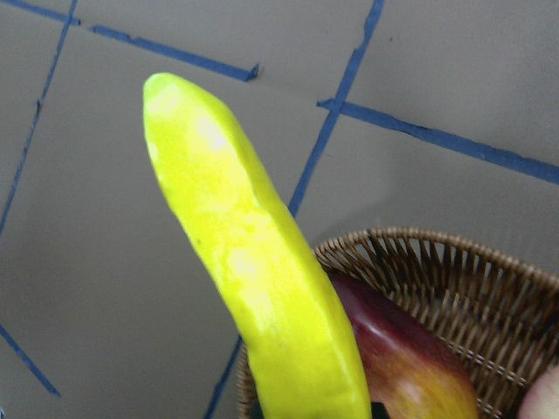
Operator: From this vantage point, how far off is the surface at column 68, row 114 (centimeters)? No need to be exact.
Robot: Roughly 49 cm from the viewpoint.
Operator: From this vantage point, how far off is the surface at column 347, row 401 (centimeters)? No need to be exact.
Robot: Roughly 12 cm from the viewpoint.
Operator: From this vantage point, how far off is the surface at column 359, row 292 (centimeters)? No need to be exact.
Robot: Roughly 25 cm from the viewpoint.
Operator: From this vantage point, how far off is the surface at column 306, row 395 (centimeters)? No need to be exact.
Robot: Roughly 12 cm from the viewpoint.
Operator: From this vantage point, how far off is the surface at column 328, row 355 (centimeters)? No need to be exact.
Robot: Roughly 12 cm from the viewpoint.
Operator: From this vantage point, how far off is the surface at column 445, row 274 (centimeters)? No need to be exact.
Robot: Roughly 25 cm from the viewpoint.
